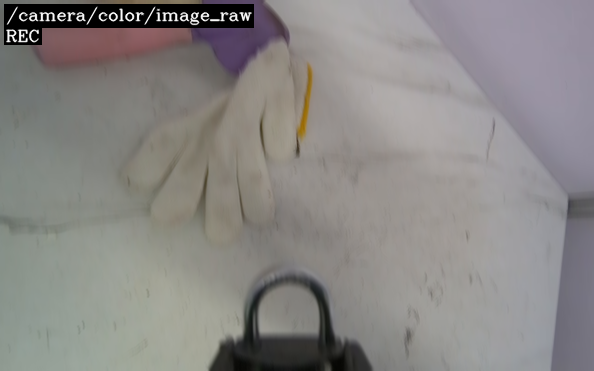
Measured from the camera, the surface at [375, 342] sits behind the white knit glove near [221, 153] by 8.6 centimetres.
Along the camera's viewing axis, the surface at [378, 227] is 35.7 centimetres out.
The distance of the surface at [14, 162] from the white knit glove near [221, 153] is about 13.3 centimetres.
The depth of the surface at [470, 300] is 43.0 centimetres.
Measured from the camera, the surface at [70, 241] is 20.9 centimetres away.
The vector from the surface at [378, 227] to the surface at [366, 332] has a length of 10.6 centimetres.
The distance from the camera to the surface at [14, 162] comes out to 19.9 centimetres.
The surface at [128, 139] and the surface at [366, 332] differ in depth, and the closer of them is the surface at [128, 139].
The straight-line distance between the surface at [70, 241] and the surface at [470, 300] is 46.3 centimetres.
